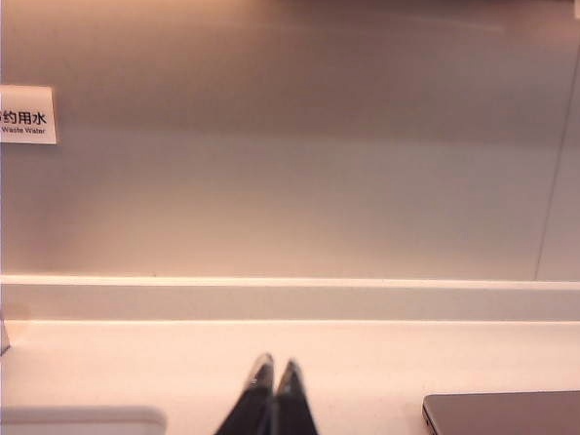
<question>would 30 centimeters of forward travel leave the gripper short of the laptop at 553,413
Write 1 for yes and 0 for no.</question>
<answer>0</answer>
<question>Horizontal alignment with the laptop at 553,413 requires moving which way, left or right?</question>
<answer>right</answer>
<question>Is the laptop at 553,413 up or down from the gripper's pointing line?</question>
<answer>down</answer>
